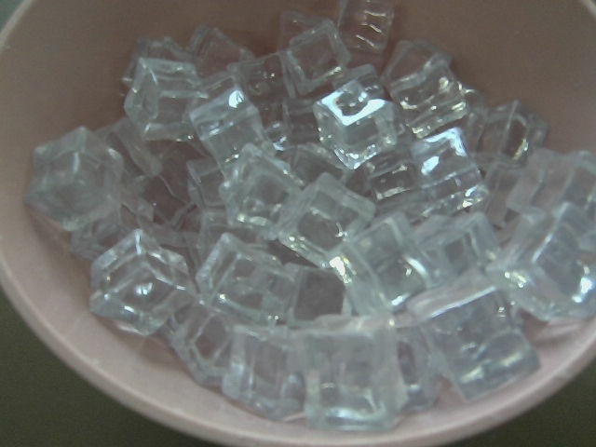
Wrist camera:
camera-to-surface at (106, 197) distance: 5.6 inches
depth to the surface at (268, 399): 4.5 inches
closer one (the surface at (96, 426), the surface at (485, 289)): The surface at (485, 289)
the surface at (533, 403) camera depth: 3.7 inches
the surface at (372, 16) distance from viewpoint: 7.8 inches
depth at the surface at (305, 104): 7.6 inches
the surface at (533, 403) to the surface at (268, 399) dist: 2.5 inches
